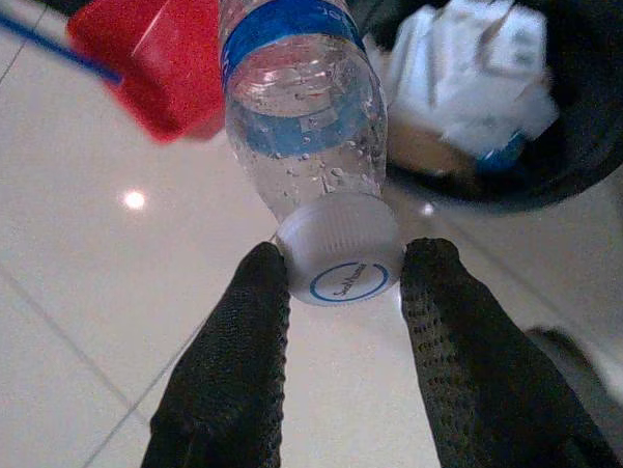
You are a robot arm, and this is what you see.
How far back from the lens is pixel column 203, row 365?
about 0.062 m
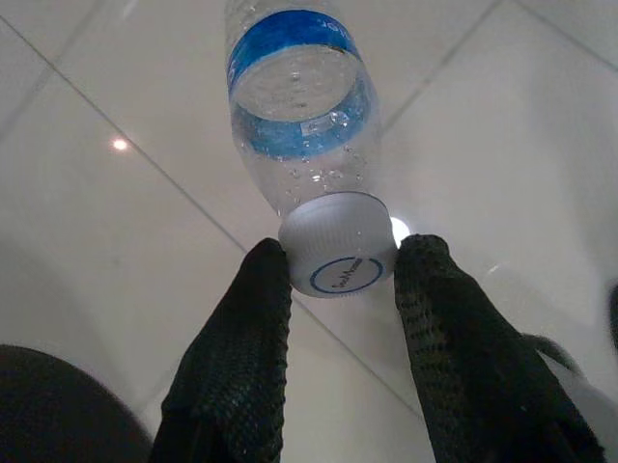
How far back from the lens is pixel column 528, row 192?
about 0.558 m
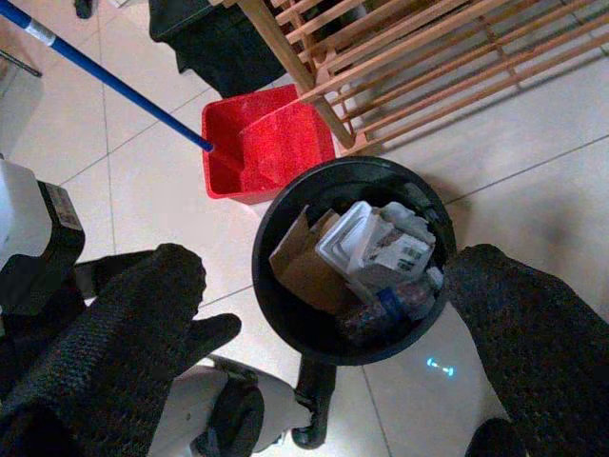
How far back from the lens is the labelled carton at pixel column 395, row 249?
about 0.531 m
